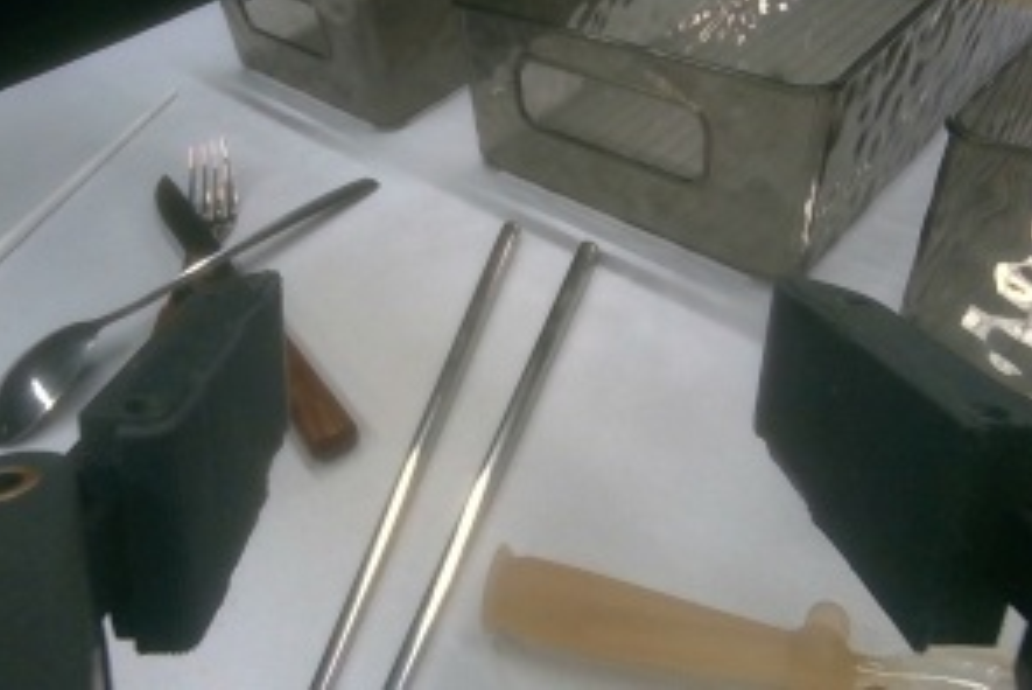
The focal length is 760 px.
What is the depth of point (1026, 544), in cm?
6.5
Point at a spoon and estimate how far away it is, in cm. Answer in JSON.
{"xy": [40, 380], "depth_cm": 26.8}
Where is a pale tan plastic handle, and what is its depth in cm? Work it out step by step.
Location: (561, 607)
Edge pixels: (484, 595), (854, 655)
Size in pixels = √((854 − 484)² + (655 − 595)²) = 375 px
Actual size ≈ 7.9 cm
Distance = focal length × actual size ÷ size in pixels = 760 × 7.9 ÷ 375 = 16.0 cm
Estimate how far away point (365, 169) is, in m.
0.359
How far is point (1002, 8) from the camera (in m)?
0.302
